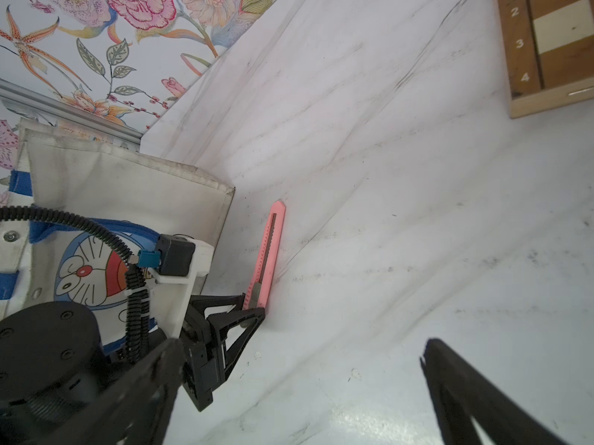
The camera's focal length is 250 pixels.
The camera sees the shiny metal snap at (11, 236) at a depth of 0.36 metres.
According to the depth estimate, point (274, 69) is 0.39 metres from the camera.
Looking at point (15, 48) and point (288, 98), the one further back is point (15, 48).
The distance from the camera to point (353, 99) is 0.29 metres.
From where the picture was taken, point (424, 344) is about 0.21 metres away.
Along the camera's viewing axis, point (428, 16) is 0.24 metres out.
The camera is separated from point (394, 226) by 0.24 metres.
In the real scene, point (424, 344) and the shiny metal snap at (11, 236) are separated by 0.53 metres, point to point.
